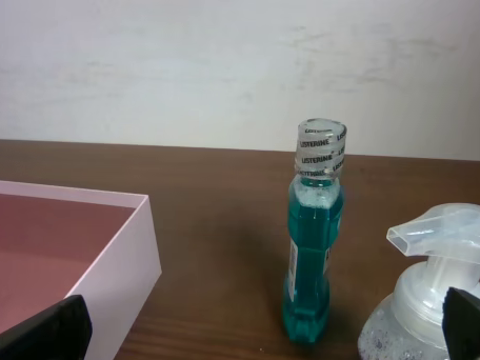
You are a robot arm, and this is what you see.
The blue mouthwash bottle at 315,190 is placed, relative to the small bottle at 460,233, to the left in this shot.
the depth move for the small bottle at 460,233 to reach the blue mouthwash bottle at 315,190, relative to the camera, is farther
